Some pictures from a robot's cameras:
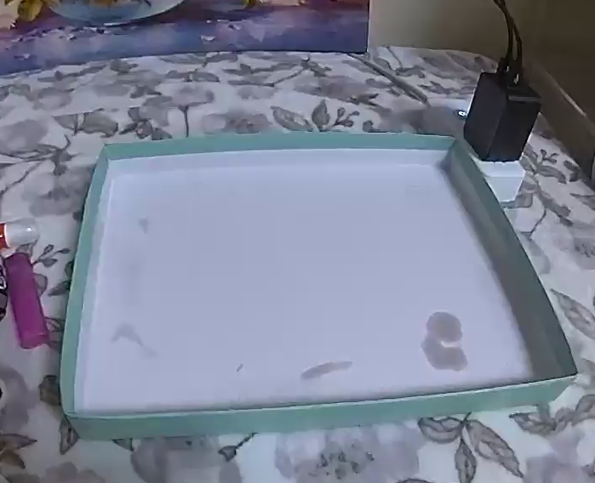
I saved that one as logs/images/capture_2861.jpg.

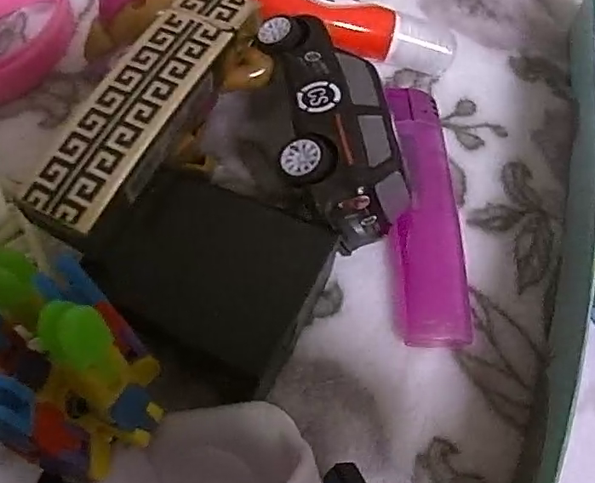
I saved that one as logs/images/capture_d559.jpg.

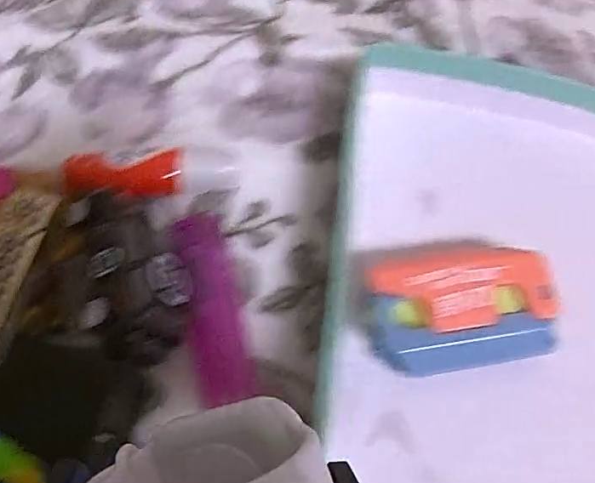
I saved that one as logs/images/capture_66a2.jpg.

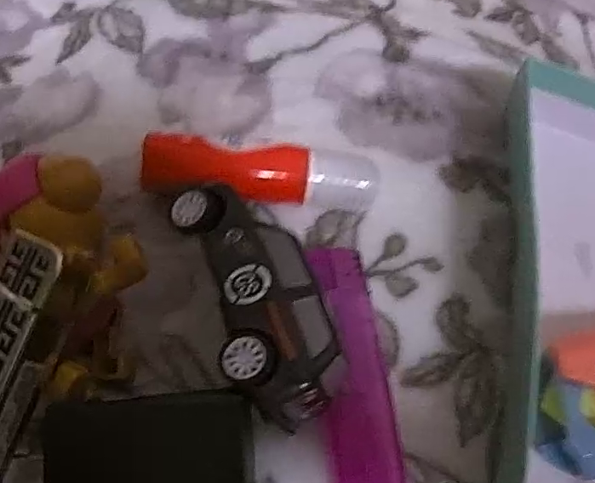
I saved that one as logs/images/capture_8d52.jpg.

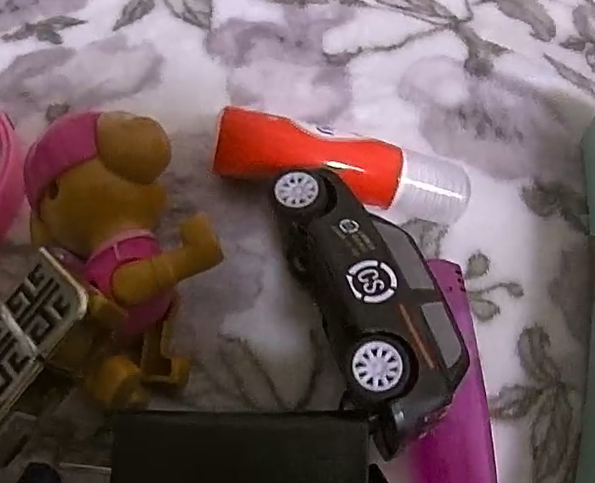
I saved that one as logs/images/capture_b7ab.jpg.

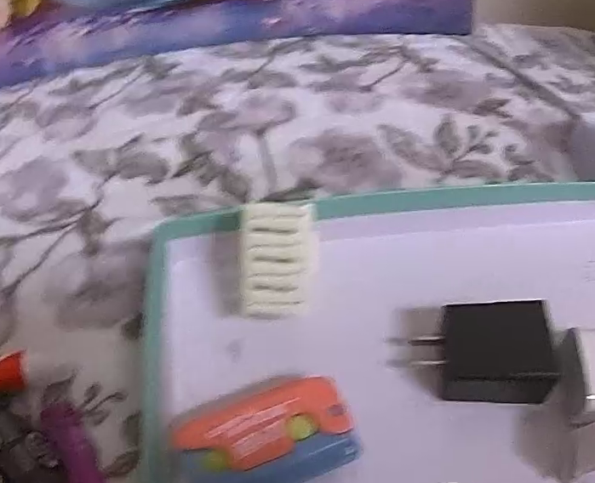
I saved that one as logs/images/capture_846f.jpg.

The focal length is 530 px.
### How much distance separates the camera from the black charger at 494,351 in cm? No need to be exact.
21

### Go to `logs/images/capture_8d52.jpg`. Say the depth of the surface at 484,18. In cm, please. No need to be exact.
24

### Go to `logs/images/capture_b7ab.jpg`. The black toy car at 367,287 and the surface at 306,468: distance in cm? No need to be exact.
4

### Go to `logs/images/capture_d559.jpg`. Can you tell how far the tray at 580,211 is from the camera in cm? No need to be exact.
14

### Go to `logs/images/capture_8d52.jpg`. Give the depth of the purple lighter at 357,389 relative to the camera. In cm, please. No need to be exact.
14

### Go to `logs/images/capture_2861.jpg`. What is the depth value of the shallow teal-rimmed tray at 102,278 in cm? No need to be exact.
33

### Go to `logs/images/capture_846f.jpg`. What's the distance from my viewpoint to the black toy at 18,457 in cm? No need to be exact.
18

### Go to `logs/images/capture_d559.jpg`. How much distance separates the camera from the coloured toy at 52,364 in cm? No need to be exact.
8

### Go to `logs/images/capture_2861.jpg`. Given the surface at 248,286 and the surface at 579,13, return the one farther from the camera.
surface at 579,13

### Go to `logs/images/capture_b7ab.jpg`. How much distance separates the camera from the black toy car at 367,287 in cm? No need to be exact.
11

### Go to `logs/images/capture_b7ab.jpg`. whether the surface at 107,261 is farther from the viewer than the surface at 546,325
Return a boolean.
False

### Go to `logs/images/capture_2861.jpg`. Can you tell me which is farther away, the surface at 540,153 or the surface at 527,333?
surface at 540,153

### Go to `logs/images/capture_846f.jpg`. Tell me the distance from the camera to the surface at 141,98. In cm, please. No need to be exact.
39

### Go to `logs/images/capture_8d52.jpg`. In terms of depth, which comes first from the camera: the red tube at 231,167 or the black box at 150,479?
black box

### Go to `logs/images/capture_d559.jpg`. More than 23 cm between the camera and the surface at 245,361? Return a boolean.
False

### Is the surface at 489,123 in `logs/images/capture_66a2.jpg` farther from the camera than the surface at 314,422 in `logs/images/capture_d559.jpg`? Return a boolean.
True

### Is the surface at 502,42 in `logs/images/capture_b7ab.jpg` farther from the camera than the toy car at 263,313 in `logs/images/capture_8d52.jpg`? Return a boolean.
True

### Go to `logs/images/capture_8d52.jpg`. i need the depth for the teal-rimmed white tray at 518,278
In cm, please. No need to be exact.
15

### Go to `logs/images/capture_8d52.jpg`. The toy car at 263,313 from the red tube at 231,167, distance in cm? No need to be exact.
5

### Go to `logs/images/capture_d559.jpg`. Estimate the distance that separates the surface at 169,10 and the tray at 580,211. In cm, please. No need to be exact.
13

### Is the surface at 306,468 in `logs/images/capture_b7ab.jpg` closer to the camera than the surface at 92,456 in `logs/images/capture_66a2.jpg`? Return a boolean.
True

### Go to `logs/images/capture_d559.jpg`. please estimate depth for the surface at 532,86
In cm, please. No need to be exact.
18

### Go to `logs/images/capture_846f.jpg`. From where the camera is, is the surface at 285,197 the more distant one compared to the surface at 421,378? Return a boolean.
True

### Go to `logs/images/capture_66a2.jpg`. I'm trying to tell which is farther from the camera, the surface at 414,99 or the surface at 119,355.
surface at 414,99

